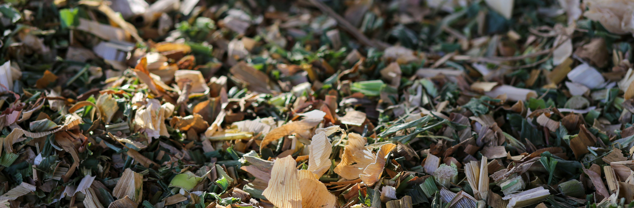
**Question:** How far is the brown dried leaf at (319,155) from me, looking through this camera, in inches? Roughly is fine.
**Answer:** Roughly 13 in.

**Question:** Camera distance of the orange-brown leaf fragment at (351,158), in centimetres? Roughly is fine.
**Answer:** Roughly 33 cm from the viewpoint.

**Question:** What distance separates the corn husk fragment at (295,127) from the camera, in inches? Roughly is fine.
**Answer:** Roughly 14 in.

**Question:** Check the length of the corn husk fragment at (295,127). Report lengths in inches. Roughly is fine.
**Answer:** It measures roughly 2 in.

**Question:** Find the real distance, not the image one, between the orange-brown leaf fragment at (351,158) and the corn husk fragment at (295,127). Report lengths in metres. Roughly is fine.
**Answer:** It comes to 0.06 m.

